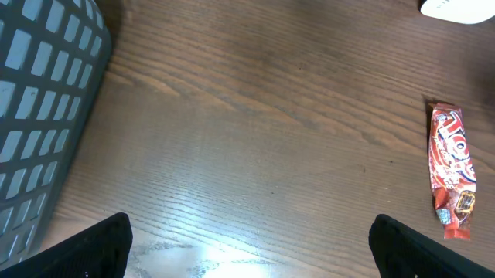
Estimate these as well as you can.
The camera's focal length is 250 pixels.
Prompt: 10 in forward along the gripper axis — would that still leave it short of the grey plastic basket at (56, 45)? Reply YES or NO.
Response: NO

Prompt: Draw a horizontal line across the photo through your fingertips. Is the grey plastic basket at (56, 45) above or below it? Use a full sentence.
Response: In the photo, the grey plastic basket at (56, 45) is above the fingertips.

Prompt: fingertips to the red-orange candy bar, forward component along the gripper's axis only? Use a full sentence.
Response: The remaining forward travel before the fingers are even with the red-orange candy bar is 8 in.

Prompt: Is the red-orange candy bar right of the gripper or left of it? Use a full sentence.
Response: To reach the red-orange candy bar, the hand has to go right.

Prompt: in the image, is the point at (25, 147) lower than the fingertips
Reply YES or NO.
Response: NO.

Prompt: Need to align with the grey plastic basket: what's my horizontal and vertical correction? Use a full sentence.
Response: The end effector points straight at the grey plastic basket after shifting 6 in to the left and 2 in up.

